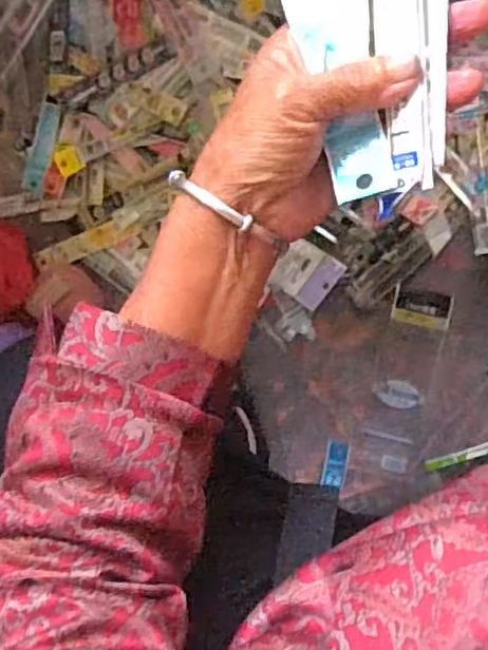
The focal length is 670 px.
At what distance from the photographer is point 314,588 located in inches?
9.24

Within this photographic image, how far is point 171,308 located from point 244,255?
41 mm

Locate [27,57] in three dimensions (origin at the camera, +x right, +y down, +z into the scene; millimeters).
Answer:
(-258, -319, 830)

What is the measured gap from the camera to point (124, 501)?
290mm

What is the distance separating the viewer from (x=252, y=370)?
30.31 inches

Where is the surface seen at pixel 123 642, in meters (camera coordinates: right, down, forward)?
(-0.049, 0.130, 0.267)

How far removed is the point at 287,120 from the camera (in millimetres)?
273

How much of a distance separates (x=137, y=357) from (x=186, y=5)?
0.577 meters

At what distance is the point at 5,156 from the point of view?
859 millimetres

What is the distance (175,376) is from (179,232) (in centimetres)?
6.3

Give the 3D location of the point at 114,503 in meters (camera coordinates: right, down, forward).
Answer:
(-0.056, 0.079, 0.288)

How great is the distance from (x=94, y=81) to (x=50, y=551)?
629 mm

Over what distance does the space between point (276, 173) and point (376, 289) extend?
1.583ft

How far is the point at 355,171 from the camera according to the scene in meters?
0.291

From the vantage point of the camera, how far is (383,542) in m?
0.236

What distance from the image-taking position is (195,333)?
30.5cm

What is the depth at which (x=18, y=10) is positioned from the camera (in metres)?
0.851

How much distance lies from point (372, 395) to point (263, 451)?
14.1cm
